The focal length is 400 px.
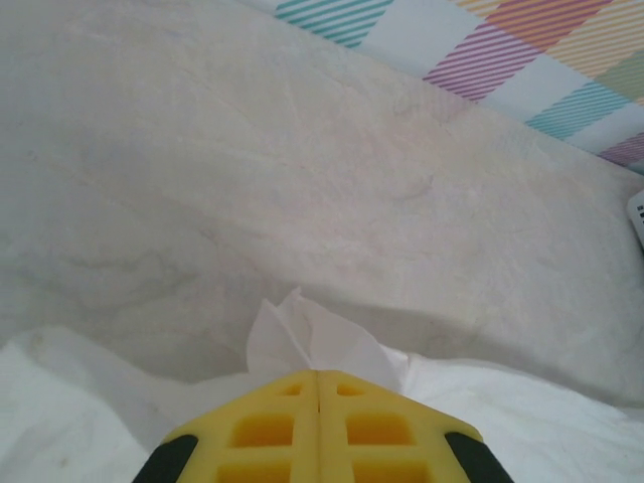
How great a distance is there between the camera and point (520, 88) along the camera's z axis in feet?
1.451

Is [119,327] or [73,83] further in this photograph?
[73,83]

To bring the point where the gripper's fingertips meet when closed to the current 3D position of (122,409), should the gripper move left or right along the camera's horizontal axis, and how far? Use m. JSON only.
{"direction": "left", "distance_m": 0.102}

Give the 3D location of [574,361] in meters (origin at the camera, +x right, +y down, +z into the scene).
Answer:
(0.261, 0.120, 0.396)

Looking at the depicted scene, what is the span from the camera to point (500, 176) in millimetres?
431

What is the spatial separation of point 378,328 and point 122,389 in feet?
0.570

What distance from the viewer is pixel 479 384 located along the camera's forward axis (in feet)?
1.049

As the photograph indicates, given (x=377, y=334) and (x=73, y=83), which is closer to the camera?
(x=73, y=83)

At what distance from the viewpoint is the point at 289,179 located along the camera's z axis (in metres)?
0.297

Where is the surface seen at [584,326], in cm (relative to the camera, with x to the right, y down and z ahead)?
(28.9, 9.0, 42.2)

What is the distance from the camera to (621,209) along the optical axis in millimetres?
548

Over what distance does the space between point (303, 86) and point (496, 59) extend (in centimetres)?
21.5

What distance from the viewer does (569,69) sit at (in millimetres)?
420

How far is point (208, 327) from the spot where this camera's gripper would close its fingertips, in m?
0.160

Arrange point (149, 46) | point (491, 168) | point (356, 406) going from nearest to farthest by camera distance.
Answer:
point (356, 406) < point (149, 46) < point (491, 168)

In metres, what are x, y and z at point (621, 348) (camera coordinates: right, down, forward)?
(0.346, 0.120, 0.443)

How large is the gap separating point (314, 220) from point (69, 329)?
0.554 feet

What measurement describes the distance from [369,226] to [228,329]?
14.1 cm

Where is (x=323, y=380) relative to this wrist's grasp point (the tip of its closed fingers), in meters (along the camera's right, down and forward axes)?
(0.001, -0.006, -0.010)

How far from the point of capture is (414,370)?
0.292m

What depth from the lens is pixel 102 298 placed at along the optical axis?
0.215 m

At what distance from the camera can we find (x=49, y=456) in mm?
185

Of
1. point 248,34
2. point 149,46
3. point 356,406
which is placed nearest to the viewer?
point 356,406

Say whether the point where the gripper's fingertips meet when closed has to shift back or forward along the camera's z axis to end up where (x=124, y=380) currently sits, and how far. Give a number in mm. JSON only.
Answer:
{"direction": "forward", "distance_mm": 116}

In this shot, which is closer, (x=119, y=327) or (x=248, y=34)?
(x=119, y=327)

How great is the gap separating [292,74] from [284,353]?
22.5 cm

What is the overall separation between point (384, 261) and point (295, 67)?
179mm
